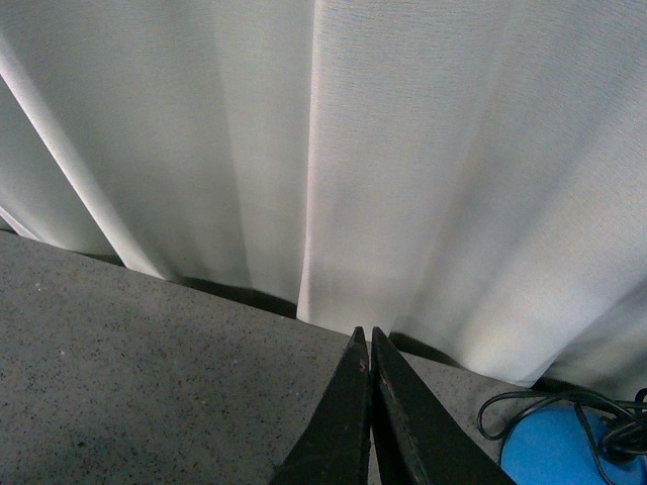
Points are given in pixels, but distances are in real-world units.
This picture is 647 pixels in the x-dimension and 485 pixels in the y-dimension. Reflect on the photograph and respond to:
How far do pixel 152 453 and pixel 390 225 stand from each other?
26.1 centimetres

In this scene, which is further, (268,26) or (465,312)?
(465,312)

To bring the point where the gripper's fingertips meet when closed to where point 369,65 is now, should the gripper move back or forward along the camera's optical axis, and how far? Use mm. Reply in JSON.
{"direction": "forward", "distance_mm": 74}

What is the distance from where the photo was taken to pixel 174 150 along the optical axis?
1.035 feet

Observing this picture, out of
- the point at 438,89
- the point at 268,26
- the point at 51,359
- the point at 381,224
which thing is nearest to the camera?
the point at 438,89

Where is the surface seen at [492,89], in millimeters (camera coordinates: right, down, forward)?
(80, -75, 189)

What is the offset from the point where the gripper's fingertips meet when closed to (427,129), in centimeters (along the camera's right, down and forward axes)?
(4.3, -8.1, 9.8)

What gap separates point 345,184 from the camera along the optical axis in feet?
0.756

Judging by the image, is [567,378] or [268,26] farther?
[567,378]

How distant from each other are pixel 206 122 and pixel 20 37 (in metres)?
0.113

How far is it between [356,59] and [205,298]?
11.95 inches

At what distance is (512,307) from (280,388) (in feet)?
0.675

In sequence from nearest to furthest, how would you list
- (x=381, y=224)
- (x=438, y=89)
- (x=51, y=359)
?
(x=438, y=89)
(x=381, y=224)
(x=51, y=359)

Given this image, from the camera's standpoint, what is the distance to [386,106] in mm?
189

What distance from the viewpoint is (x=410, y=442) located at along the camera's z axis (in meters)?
0.064

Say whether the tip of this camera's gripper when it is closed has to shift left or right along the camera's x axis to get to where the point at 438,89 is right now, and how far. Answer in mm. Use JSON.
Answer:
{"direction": "right", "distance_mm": 44}

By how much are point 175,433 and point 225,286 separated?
180 mm

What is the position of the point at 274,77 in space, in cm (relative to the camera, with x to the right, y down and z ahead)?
(-3.0, -10.3, 24.3)

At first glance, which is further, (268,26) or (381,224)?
(381,224)

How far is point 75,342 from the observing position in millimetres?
372

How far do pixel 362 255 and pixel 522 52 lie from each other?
0.153 metres

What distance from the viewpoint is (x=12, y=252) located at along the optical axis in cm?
42.9

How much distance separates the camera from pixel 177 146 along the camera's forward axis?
1.027ft

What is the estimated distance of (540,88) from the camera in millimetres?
191

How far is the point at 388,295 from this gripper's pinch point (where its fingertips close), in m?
0.226

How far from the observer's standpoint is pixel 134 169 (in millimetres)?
322

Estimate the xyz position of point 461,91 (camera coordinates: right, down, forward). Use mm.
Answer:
(63, -72, 185)
